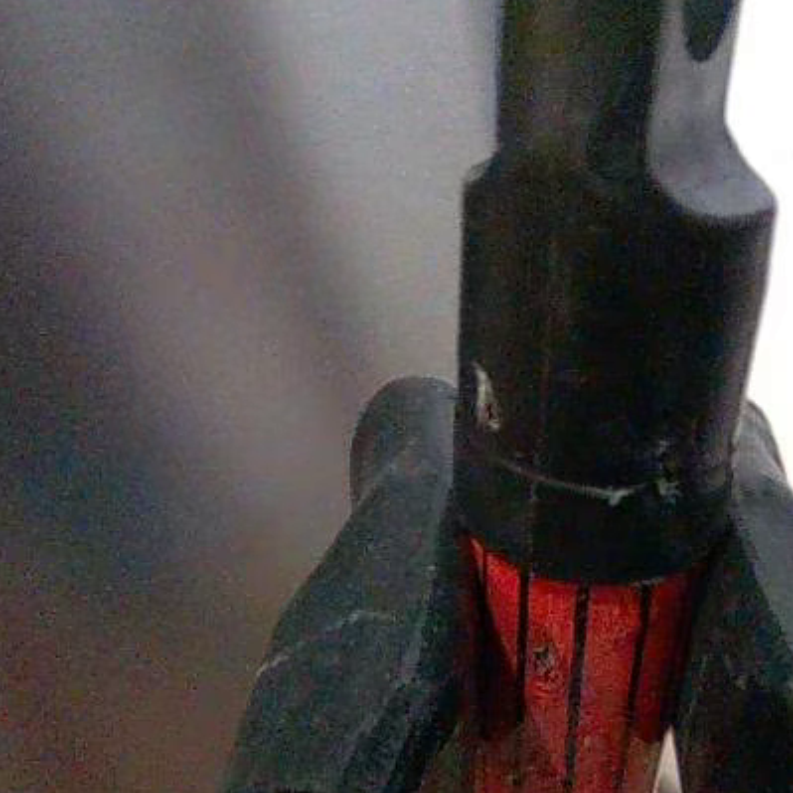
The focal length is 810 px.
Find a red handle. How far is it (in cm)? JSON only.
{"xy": [583, 660], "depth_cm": 6.9}
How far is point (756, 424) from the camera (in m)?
0.09
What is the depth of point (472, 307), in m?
0.06
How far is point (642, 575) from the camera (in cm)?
6.5
